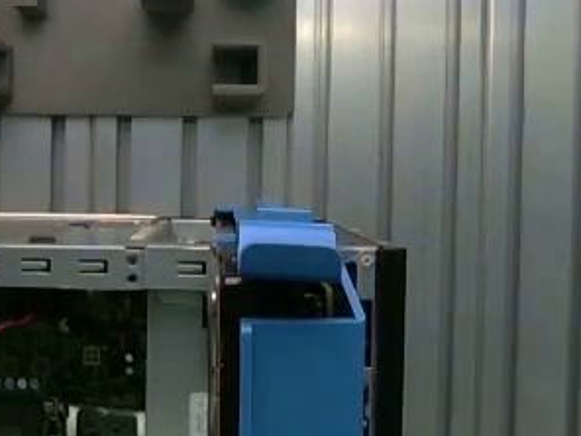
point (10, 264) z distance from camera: 29.2 centimeters.
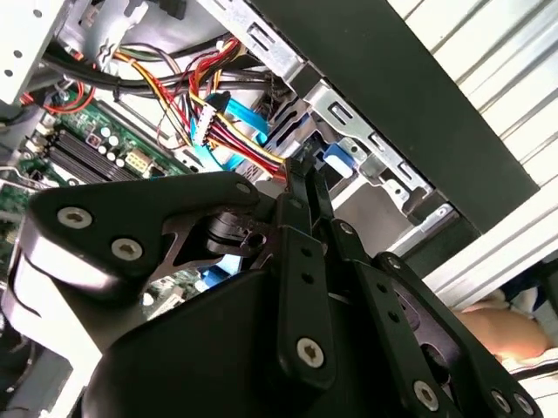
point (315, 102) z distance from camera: 15.3 centimeters.
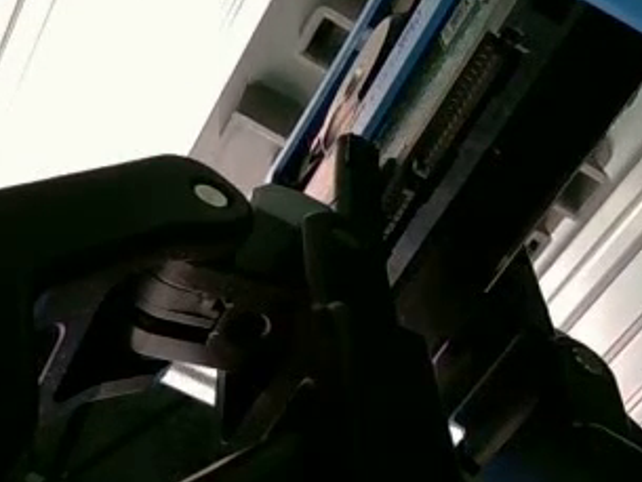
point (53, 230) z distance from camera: 9.2 centimeters.
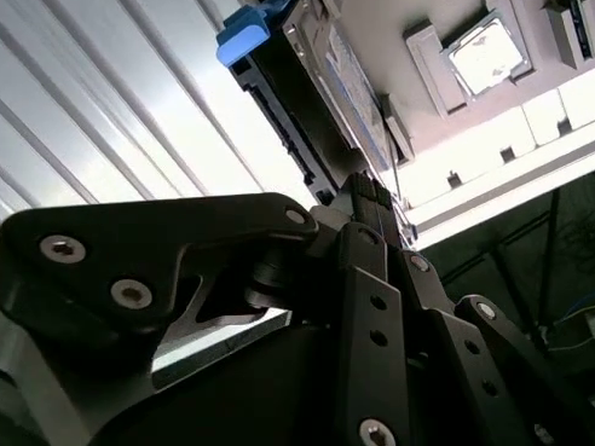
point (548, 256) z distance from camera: 108.2 centimeters.
